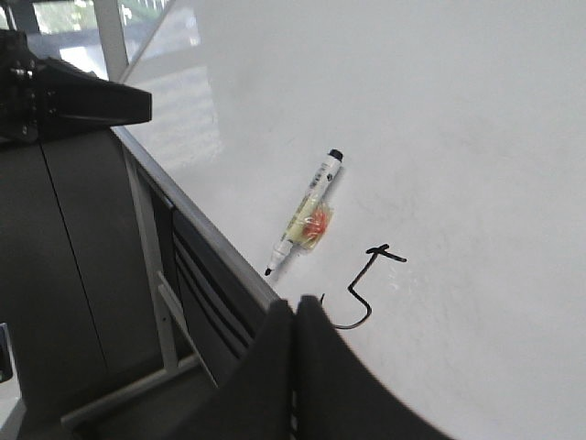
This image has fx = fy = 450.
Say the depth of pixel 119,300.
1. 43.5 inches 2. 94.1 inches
1

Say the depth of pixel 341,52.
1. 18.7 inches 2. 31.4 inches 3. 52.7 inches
1

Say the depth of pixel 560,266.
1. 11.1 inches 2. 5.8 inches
1

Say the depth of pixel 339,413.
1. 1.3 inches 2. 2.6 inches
2

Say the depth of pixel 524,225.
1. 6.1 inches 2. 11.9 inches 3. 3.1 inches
2

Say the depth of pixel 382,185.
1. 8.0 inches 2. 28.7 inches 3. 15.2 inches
3

